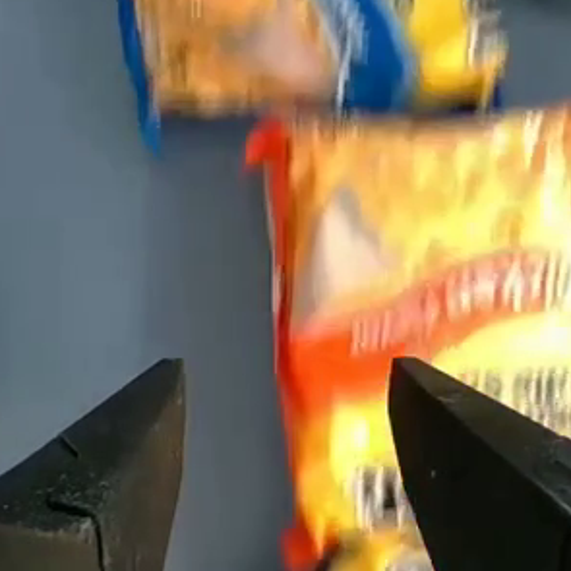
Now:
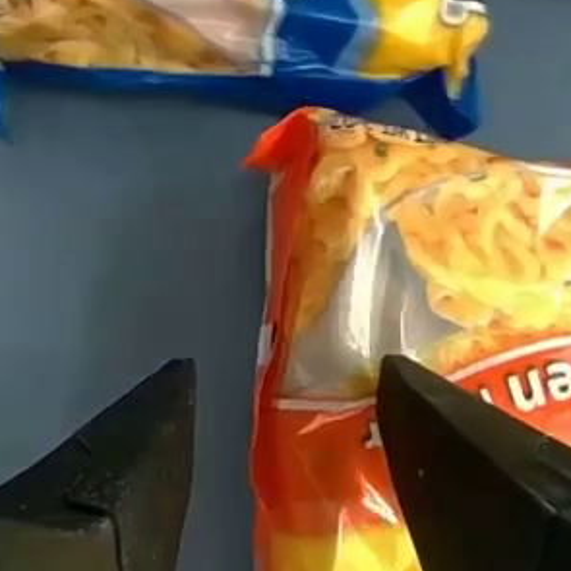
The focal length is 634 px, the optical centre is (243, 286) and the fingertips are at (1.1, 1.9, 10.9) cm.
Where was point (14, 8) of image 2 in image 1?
[171, 67]
